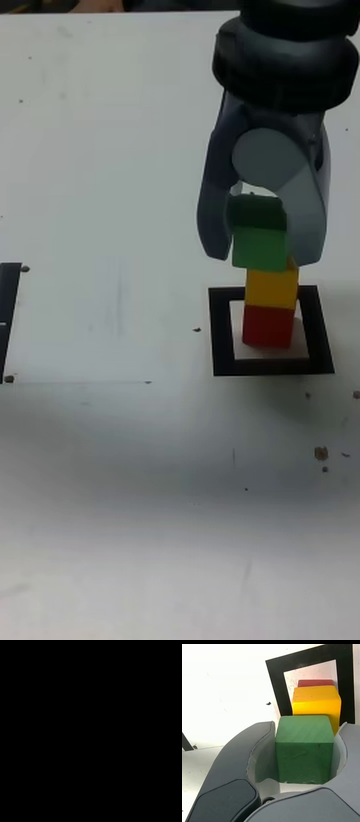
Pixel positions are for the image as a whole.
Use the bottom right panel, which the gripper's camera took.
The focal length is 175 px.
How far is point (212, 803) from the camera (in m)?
0.067
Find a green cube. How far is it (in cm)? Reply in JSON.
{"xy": [303, 749], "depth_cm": 11.3}
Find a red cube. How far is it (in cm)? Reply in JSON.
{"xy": [316, 682], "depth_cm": 21.2}
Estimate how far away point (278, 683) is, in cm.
22.1
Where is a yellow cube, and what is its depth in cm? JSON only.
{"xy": [317, 705], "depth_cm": 14.5}
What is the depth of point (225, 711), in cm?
25.5
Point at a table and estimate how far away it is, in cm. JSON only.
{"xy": [213, 686], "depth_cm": 23.6}
